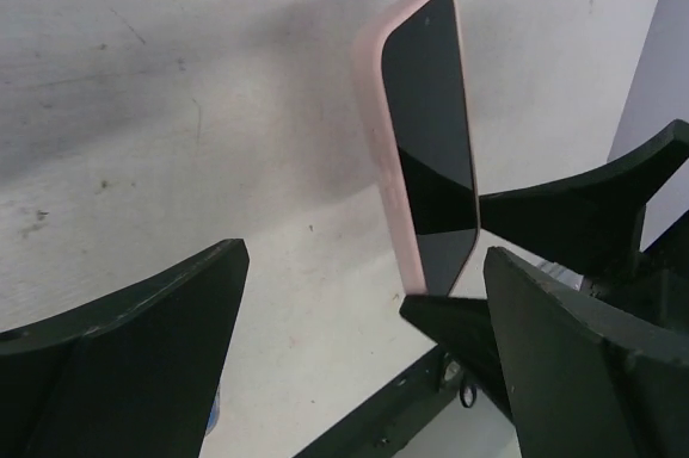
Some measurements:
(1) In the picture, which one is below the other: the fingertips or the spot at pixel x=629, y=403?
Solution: In the picture, the spot at pixel x=629, y=403 is below the fingertips.
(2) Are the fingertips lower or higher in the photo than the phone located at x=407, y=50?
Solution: In the photo, the fingertips appear lower than the phone located at x=407, y=50.
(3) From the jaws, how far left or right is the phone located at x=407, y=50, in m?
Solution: 0.014m right, more or less.
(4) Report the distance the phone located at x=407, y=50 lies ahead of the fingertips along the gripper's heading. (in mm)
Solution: Looks like 66mm.
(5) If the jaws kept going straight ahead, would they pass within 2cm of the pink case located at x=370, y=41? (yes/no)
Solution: no
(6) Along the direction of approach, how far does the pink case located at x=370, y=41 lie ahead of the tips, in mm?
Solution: Something like 54mm.
